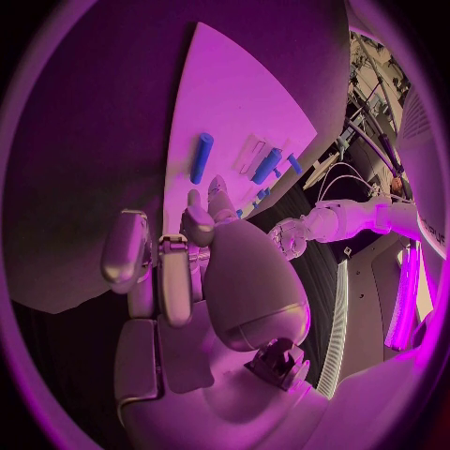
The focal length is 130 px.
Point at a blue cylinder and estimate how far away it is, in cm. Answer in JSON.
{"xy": [205, 142], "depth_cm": 10.6}
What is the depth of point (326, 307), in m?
1.372
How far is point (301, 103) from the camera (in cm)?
14.3
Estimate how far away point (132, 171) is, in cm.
9.8
